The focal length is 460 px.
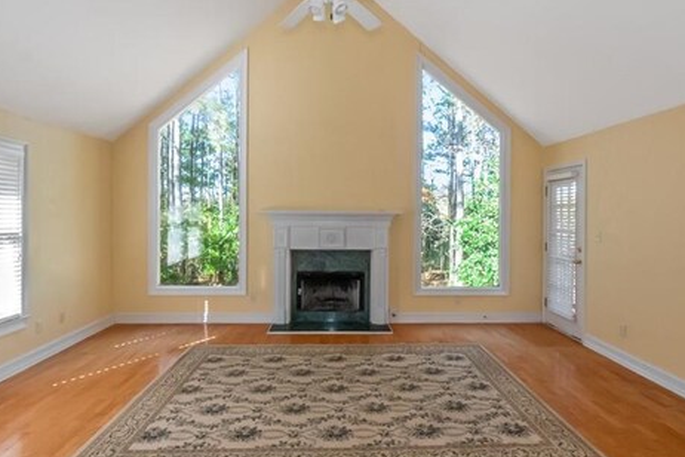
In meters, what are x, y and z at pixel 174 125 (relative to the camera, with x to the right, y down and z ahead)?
(-2.10, -1.29, 5.77)

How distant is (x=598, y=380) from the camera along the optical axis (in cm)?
387

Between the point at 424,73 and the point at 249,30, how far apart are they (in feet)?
7.30

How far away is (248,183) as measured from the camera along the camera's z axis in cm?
573

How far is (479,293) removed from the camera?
5.83m

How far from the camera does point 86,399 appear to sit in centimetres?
347

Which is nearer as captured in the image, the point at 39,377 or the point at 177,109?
the point at 39,377

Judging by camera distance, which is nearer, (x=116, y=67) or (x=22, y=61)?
(x=22, y=61)

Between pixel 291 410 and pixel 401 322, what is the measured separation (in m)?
2.75

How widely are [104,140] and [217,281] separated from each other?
2.16m

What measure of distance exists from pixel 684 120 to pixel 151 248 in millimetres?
5547

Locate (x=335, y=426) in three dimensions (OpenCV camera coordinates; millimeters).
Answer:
(-43, 1272, 3018)

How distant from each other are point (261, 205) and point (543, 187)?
3.54m

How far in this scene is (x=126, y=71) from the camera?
450 cm

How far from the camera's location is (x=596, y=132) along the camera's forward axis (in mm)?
4728

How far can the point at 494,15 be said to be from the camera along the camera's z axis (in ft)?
13.5

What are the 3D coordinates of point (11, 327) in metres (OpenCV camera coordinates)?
(-2.83, 0.84, 4.00)

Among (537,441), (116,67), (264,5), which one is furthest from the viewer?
(264,5)

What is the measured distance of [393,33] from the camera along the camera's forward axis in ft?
18.8

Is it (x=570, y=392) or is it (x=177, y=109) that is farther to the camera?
(x=177, y=109)

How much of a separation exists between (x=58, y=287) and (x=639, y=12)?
5.49 m

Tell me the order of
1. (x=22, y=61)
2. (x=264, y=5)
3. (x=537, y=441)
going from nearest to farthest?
(x=537, y=441) < (x=22, y=61) < (x=264, y=5)

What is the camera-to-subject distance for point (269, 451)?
272 cm
